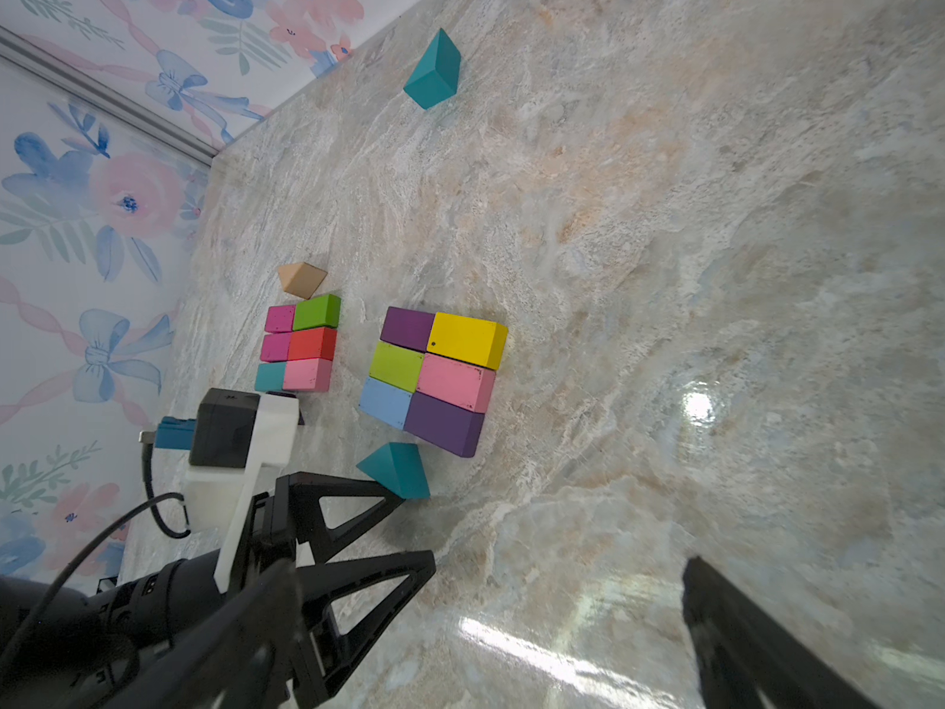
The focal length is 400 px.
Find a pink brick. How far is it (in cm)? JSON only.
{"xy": [456, 382], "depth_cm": 28.6}
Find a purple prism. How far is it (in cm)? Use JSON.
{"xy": [445, 424], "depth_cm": 28.5}
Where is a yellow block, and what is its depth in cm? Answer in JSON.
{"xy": [464, 338], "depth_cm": 29.0}
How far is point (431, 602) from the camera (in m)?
0.280
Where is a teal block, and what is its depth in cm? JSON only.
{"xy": [433, 84], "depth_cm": 36.5}
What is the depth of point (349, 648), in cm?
21.4
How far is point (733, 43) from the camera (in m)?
0.235
